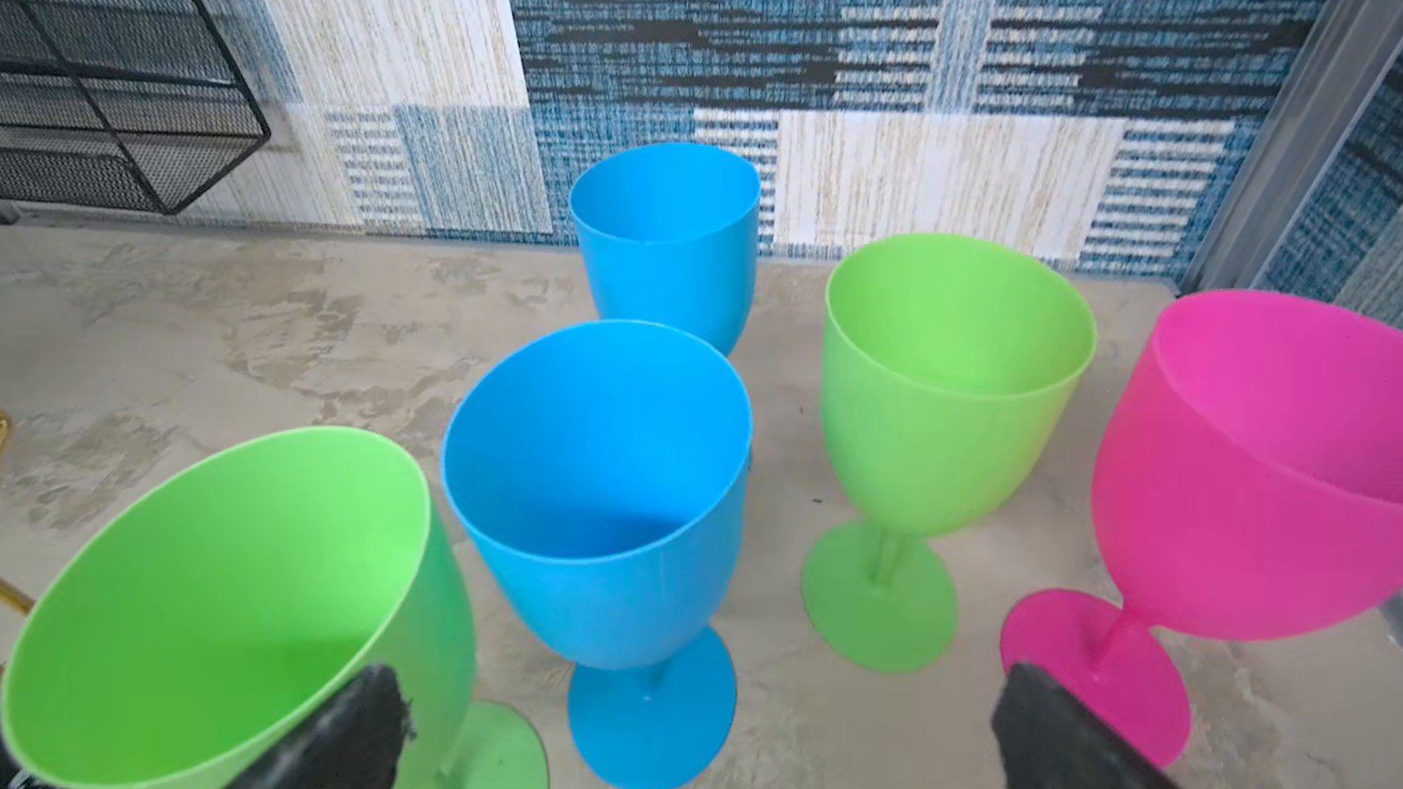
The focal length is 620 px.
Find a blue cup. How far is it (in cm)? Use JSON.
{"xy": [665, 207], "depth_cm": 30.8}
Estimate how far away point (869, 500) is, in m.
0.220
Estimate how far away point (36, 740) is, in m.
0.119
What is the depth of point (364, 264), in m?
0.549
